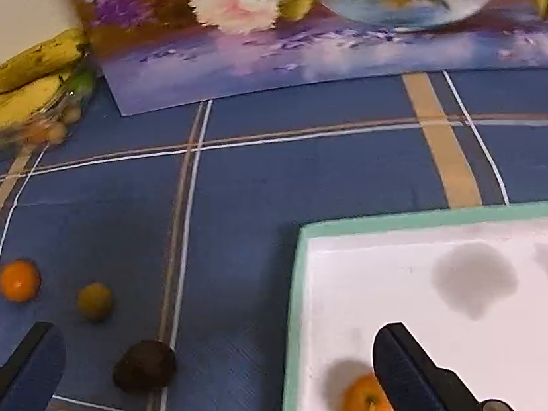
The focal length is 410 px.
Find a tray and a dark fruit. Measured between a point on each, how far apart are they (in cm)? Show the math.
Tray: at (350, 300), depth ~ 23.6 cm
Dark fruit: at (143, 366), depth ~ 22.8 cm
Offset in the image plane ~ 13.1 cm
Depth offset = 23.6 - 22.8 = 0.8 cm
Total distance = sqrt(offset in the image plane**2 + depth offset**2) = sqrt(13.1**2 + 0.8**2) = 13.1 cm
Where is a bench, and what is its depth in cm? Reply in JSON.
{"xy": [231, 197], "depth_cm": 31.1}
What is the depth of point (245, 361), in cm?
23.8
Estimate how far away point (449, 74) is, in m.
0.33
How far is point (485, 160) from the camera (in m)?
0.26
